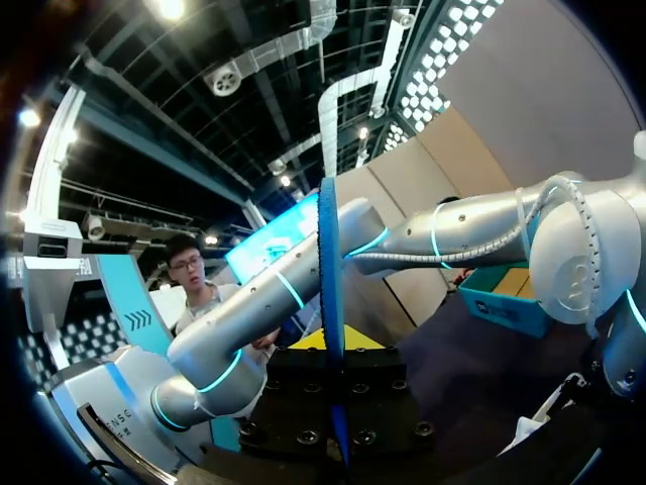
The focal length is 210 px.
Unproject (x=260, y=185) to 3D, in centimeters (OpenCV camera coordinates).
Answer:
(-266.8, -220.0, 686.5)

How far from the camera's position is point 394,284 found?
198.6cm

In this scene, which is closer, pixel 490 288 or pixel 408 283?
pixel 490 288

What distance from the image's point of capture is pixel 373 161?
7.295ft

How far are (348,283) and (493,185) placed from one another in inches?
71.60

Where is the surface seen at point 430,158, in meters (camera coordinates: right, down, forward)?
(1.137, -1.104, 2.258)

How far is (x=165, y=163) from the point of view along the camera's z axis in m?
3.29

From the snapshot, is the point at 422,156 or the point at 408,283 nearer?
the point at 408,283

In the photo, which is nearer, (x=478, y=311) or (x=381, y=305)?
(x=478, y=311)

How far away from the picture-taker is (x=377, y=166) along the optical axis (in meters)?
2.22

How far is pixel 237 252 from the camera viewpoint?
174.6cm

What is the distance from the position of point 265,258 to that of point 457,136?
2.27m

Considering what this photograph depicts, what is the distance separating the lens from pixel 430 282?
84.33 inches

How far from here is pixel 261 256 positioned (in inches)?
69.97

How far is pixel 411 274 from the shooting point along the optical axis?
207.6 centimetres

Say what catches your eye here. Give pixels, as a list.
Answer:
- insole [329, 262]

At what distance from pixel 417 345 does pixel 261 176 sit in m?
7.34

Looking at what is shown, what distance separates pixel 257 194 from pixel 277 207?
1379mm
